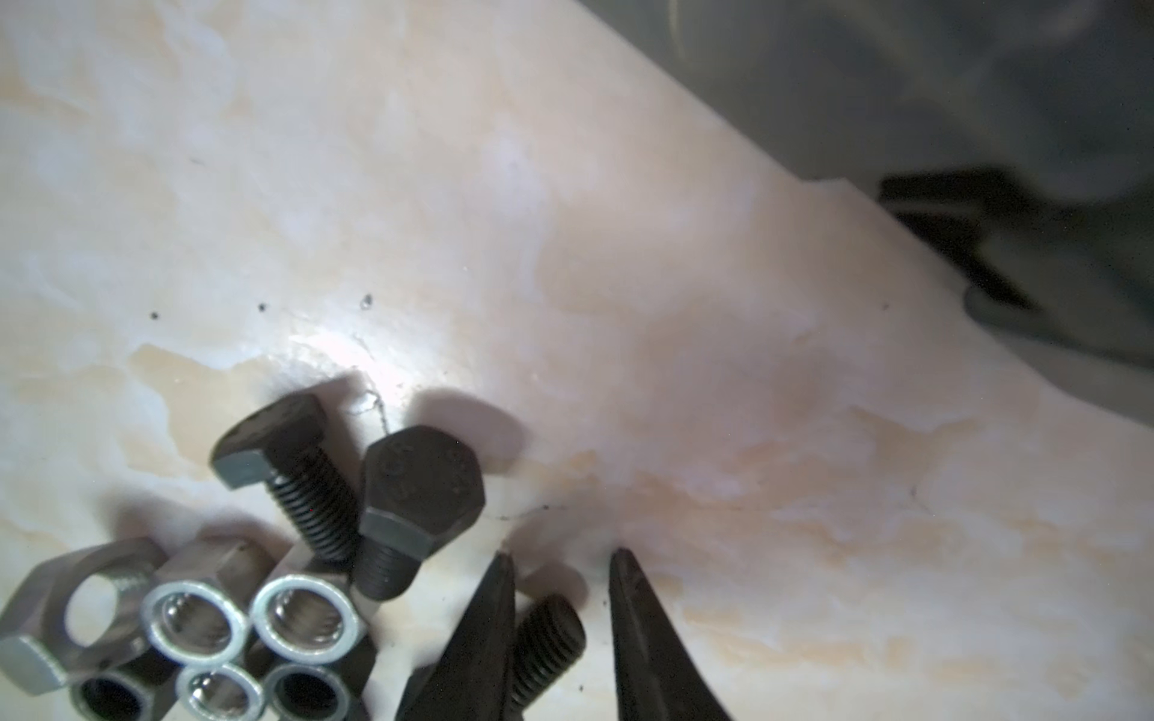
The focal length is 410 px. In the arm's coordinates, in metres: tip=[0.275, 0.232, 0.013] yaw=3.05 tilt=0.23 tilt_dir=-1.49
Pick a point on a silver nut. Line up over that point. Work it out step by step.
Silver nut: at (194, 611)
Going straight down, the gripper lands at: (557, 565)
Error right in the image: about -0.084 m
Error up in the image: about -0.008 m
Image right, in the arm's axes = (cos(yaw), sin(yaw)) = (cos(3.05), sin(3.05)) = (-0.996, 0.091)
Image up, in the arm's axes = (-sin(yaw), cos(yaw)) = (-0.091, -0.996)
Move = error right * image right + error up * image up = -0.084 * (-0.996, 0.091) + (-0.008) * (-0.091, -0.996) = (0.084, 0.000) m
New position = tip + move = (0.275, 0.232) + (0.084, 0.000) = (0.359, 0.232) m
Length of the move = sqrt(0.084^2 + 0.000^2) = 0.084 m
Lined up before moving (within 0.02 m)? 0.084 >= 0.02, so no
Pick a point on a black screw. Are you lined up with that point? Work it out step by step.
Black screw: at (550, 634)
Going straight down, the gripper lands at: (557, 565)
Error right in the image: about -0.001 m
Error up in the image: about -0.010 m
Image right, in the arm's axes = (cos(yaw), sin(yaw)) = (cos(3.05), sin(3.05)) = (-0.996, 0.091)
Image up, in the arm's axes = (-sin(yaw), cos(yaw)) = (-0.091, -0.996)
Move = error right * image right + error up * image up = -0.001 * (-0.996, 0.091) + (-0.010) * (-0.091, -0.996) = (0.002, 0.010) m
New position = tip + move = (0.275, 0.232) + (0.002, 0.010) = (0.277, 0.242) m
Length of the move = sqrt(0.002^2 + 0.010^2) = 0.010 m
Lined up (within 0.02 m)? 0.010 < 0.02, so yes
